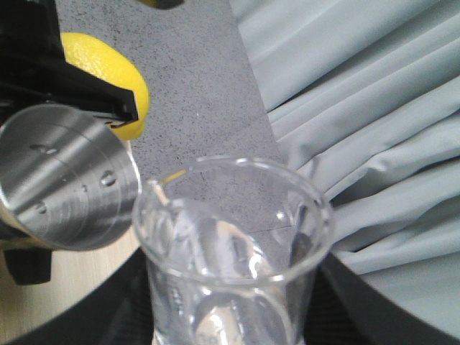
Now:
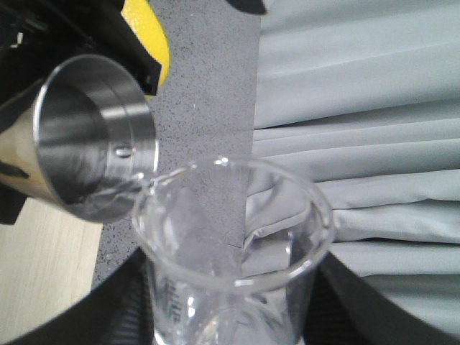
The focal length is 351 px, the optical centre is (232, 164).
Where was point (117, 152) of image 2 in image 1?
[102, 181]
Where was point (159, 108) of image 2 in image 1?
[165, 131]
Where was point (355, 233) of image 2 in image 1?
[404, 169]
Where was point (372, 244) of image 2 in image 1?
[427, 173]
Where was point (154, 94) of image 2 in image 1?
[137, 119]
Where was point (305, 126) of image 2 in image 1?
[315, 88]
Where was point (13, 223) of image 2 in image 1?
[49, 280]
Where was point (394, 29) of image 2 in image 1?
out of view
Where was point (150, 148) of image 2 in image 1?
[128, 167]
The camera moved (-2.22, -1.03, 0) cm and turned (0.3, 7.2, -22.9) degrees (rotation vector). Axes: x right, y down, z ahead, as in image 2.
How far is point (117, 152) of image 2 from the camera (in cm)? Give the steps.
Same point in image 1: (102, 181)
Lens distortion: small
Without the rotation = (102, 181) rotated by (-0.3, -7.2, 22.9) degrees = (54, 120)
Shift in x = 54 - 117 = -63 px
Pixels from centre = 54 - 232 = -178 px
Depth = (focal length · move right - pixels from centre · move ahead) / shift = (351 · (-2.22) - (-178) · 0) / (-63) = (-779.22 - 0) / (-63) = -779.22 / (-63) = 12.4 cm
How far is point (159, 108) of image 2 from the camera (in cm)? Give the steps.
Same point in image 1: (165, 131)
Lens distortion: small
Without the rotation = (165, 131) rotated by (-0.3, -7.2, 22.9) degrees = (138, 99)
Shift in x = 138 - 159 = -21 px
Pixels from centre = 138 - 232 = -94 px
Depth = (focal length · move right - pixels from centre · move ahead) / shift = (351 · (-2.22) - (-94) · 0) / (-21) = (-779.22 - 0) / (-21) = -779.22 / (-21) = 37.1 cm
